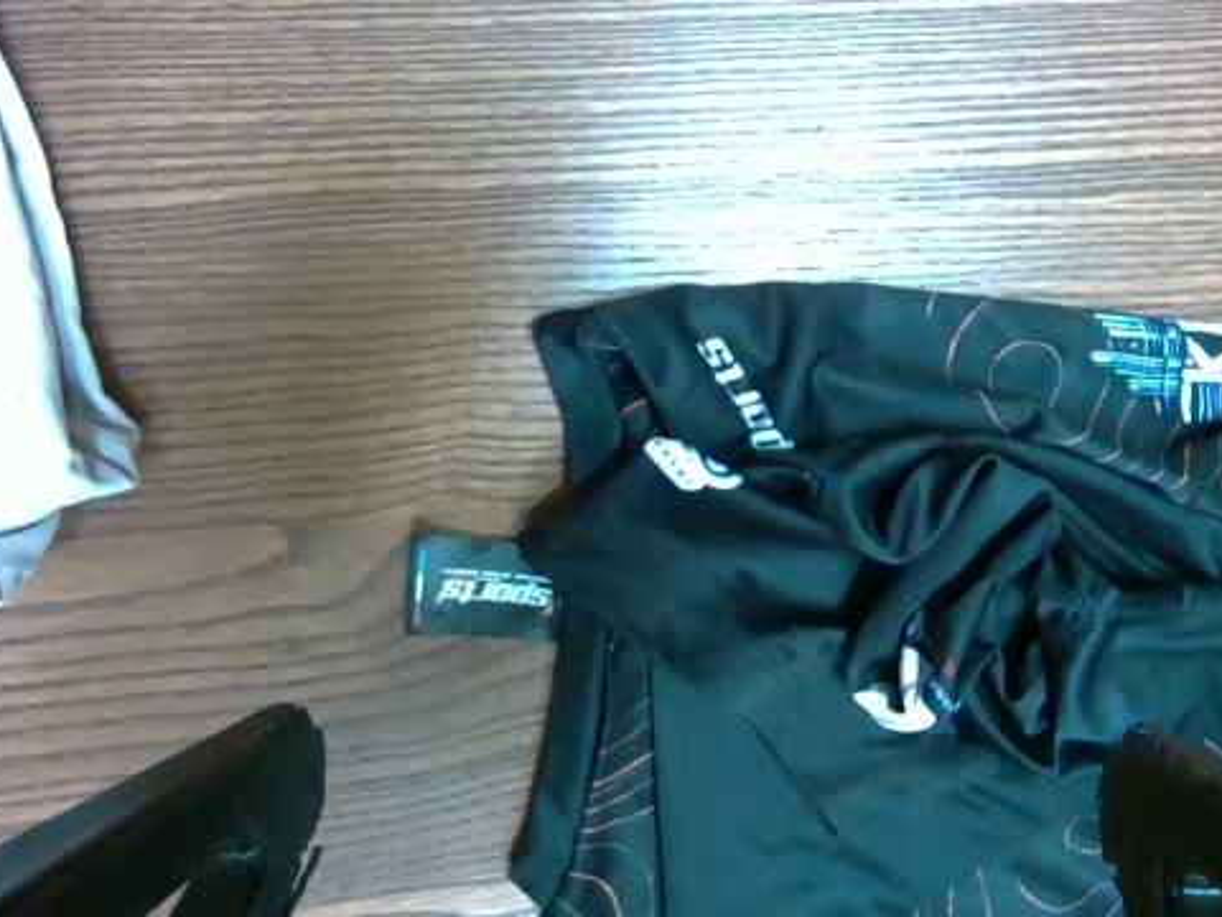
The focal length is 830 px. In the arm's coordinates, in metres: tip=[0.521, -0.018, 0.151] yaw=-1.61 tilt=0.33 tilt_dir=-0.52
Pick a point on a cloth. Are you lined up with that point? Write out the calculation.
Cloth: at (16, 431)
Going straight down, the gripper lands at: (634, 496)
Gap right in the picture ≈ -0.143 m
Gap up in the picture ≈ 0.024 m
Picture right, in the arm's axes = (cos(yaw), sin(yaw)) = (cos(-1.61), sin(-1.61)) = (-0.039, -0.999)
Picture up, in the arm's axes = (-sin(yaw), cos(yaw)) = (0.999, -0.039)
Move = gap right · picture right + gap up · picture up = -0.143 · (-0.039, -0.999) + 0.024 · (0.999, -0.039) = (0.030, 0.142) m
Goal = tip + move = (0.521, -0.018) + (0.030, 0.142) = (0.551, 0.124) m
Distance to move = √(0.030² + 0.142²) = 0.145 m
Lined up (within 0.02 m)? 0.145 ≥ 0.02, so no
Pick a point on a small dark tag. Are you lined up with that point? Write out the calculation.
Small dark tag: at (479, 597)
Going straight down, the gripper lands at: (634, 496)
Gap right in the picture ≈ -0.046 m
Gap up in the picture ≈ -0.031 m
Picture right, in the arm's axes = (cos(yaw), sin(yaw)) = (cos(-1.61), sin(-1.61)) = (-0.039, -0.999)
Picture up, in the arm's axes = (-sin(yaw), cos(yaw)) = (0.999, -0.039)
Move = gap right · picture right + gap up · picture up = -0.046 · (-0.039, -0.999) + (-0.031) · (0.999, -0.039) = (-0.029, 0.047) m
Goal = tip + move = (0.521, -0.018) + (-0.029, 0.047) = (0.492, 0.029) m
Distance to move = √((-0.029)² + 0.047²) = 0.055 m
Lined up (within 0.02 m)? 0.055 ≥ 0.02, so no
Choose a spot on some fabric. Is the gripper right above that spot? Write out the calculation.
Fabric: at (961, 531)
Going straight down, the gripper lands at: (634, 496)
Gap right in the picture ≈ 0.099 m
Gap up in the picture ≈ -0.011 m
Picture right, in the arm's axes = (cos(yaw), sin(yaw)) = (cos(-1.61), sin(-1.61)) = (-0.039, -0.999)
Picture up, in the arm's axes = (-sin(yaw), cos(yaw)) = (0.999, -0.039)
Move = gap right · picture right + gap up · picture up = 0.099 · (-0.039, -0.999) + (-0.011) · (0.999, -0.039) = (-0.015, -0.098) m
Goal = tip + move = (0.521, -0.018) + (-0.015, -0.098) = (0.506, -0.116) m
Distance to move = √((-0.015)² + (-0.098)²) = 0.099 m
Lined up (within 0.02 m)? 0.099 ≥ 0.02, so no
